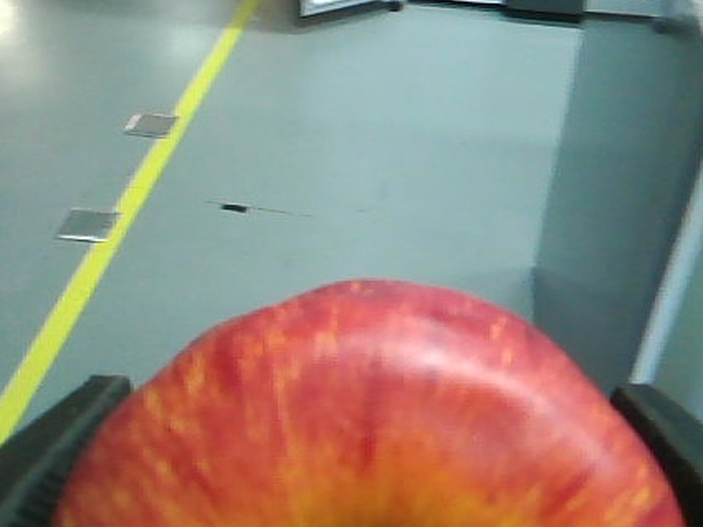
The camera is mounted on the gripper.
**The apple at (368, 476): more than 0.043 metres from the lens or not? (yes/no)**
Yes.

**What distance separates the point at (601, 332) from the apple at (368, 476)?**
Approx. 1.06 metres.

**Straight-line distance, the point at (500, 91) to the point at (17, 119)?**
Approx. 1.40 metres.

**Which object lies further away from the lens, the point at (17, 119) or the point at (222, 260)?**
The point at (17, 119).

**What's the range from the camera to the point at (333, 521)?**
Approx. 0.08 metres.

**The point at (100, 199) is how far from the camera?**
Approx. 2.05 metres.

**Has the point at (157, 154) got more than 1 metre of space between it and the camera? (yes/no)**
Yes.

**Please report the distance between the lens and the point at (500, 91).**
Approx. 2.46 metres.

